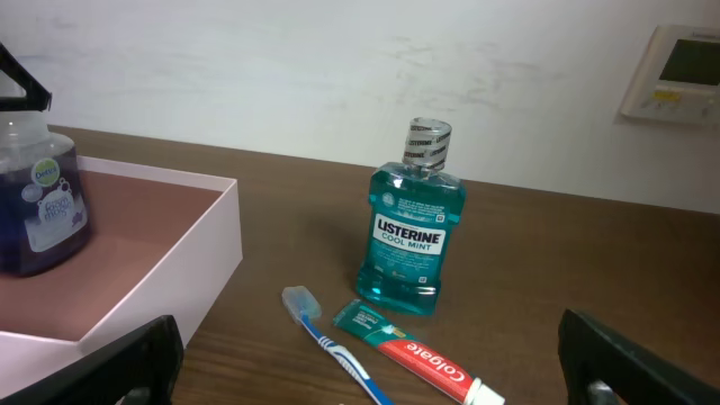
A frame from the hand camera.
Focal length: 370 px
fingertips to the teal mouthwash bottle under 8 cm?
no
fingertips to the toothbrush under 15 cm?
no
Is the gripper going to be short of the toothpaste tube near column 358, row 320 even after moving 13 cm in the direction it points?
yes
